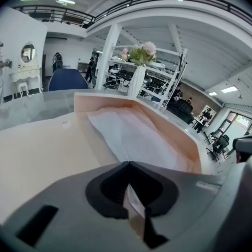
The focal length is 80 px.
Find the depth of pixel (139, 78). Tell me briefly. -> I'd say 39.7 centimeters.
Please compute the straight-line distance between the white paper sheet near (129, 133) and pixel (71, 109). Tell me briefly. -> Best guess: 19.7 centimeters.
Find the depth of the white paper sheet near (129, 133). Tell me briefly. -> 16.1 centimeters or so.
So how far away from us is pixel (81, 111) in this picture? Tell me briefly. -> Depth: 19.2 centimeters.
